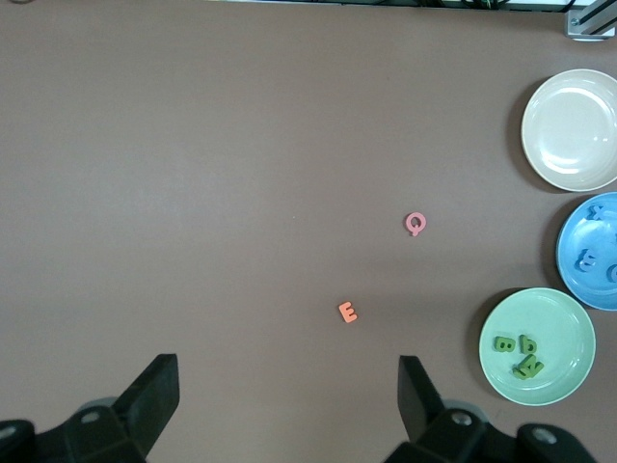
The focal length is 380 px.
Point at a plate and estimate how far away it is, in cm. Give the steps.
Location: (543, 313)
Opposite edges: (485, 372), (590, 320)
Apparent size = √((590 − 485)² + (372 − 320)²) = 117 px
True size ≈ 19.5 cm
Depth = focal length × true size ÷ apparent size = 380 × 19.5 ÷ 117 = 63.3 cm
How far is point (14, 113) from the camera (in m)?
0.589
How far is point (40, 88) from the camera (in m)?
0.590
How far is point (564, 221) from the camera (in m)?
0.636
